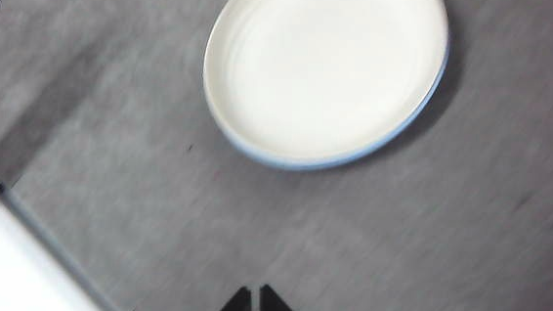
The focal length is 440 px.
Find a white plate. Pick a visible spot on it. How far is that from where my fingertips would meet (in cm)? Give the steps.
Where the fingertips would meet: pixel (256, 301), depth ≈ 12.3 cm
White plate: pixel (325, 57), depth ≈ 39.8 cm
Forward = object depth - fingertip depth = 39.8 - 12.3 = 27.5 cm
Right of the fingertips ≈ 6.5 cm
Down from the fingertips ≈ -15.4 cm
Distance = √(forward² + right² + down²) = √(27.5² + 6.5² + (-15.4)²) = 32.2 cm
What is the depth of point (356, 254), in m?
0.33
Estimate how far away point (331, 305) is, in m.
0.32
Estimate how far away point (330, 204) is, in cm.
35.3
